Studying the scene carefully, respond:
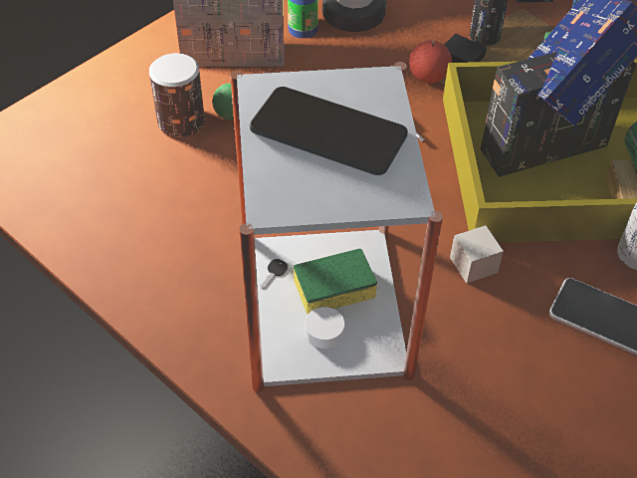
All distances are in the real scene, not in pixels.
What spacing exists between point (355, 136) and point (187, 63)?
0.476 metres

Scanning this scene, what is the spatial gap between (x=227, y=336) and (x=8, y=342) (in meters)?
1.213

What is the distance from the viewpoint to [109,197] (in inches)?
53.50

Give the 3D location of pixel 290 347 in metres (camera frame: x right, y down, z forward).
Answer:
(-0.036, 0.138, 1.188)

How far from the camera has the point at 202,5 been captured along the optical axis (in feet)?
4.759

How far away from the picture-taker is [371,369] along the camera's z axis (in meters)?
1.168

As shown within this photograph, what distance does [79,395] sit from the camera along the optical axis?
2.150 m

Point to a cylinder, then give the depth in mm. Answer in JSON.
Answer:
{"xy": [324, 328], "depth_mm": 1182}

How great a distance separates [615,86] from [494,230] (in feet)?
0.904

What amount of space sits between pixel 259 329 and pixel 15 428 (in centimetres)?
125.0

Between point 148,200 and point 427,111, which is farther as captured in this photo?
point 427,111

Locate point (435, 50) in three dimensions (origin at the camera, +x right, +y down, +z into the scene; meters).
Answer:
(0.186, -0.300, 1.480)

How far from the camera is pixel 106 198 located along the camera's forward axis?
1358mm

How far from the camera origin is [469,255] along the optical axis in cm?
123.7

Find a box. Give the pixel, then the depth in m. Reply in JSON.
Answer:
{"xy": [465, 50], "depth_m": 1.547}

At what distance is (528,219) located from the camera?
127.8 centimetres

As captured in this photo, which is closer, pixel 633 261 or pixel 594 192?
pixel 633 261

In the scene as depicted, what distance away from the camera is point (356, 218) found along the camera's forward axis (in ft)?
3.067

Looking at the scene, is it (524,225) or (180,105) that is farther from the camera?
(180,105)
